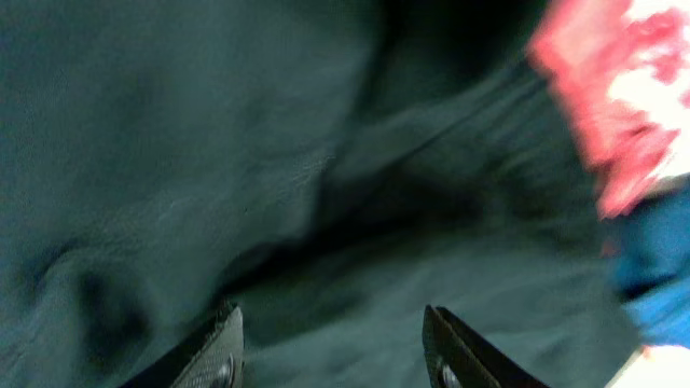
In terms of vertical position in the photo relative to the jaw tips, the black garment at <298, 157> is further up.
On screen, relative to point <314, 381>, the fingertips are higher.
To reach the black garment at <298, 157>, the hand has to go left.
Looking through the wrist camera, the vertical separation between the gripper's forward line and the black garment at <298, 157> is 0.020m up.
